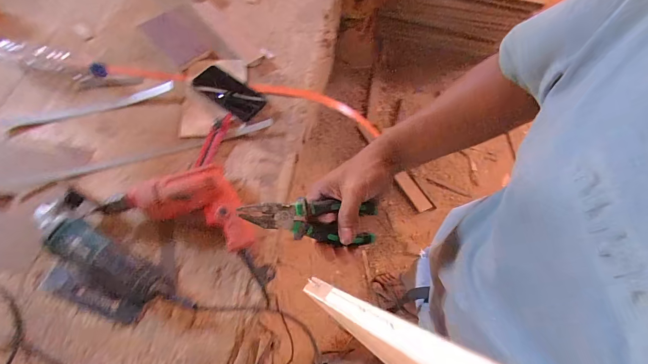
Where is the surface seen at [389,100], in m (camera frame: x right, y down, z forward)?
(0.360, -0.452, 1.778)

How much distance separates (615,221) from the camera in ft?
0.591

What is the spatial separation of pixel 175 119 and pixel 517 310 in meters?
0.675

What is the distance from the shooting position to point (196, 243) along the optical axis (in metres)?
0.565

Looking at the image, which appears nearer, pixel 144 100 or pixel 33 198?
pixel 33 198

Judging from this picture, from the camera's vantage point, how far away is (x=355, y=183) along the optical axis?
14.54 inches

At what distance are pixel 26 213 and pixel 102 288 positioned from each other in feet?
0.721

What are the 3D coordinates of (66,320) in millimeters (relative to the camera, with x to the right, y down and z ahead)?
(-413, 222, 514)

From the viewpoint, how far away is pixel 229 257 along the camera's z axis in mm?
563

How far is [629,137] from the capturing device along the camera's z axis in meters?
0.182

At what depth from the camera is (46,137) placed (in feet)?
2.168

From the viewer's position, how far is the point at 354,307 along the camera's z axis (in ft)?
0.816

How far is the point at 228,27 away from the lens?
0.799 metres

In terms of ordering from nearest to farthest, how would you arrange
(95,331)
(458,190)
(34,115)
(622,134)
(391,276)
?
(622,134)
(95,331)
(34,115)
(391,276)
(458,190)

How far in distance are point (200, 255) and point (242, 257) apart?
2.91 inches

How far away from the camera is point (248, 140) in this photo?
668 millimetres

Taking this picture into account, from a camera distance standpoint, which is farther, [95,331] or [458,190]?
[458,190]

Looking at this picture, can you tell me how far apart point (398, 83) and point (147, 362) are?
169.1 cm

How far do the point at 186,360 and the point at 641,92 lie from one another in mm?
596

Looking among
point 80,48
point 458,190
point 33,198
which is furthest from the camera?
point 458,190

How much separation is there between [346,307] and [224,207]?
0.363 m

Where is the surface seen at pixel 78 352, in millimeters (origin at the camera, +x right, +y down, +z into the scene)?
(-379, 264, 496)

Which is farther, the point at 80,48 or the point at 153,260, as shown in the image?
the point at 80,48
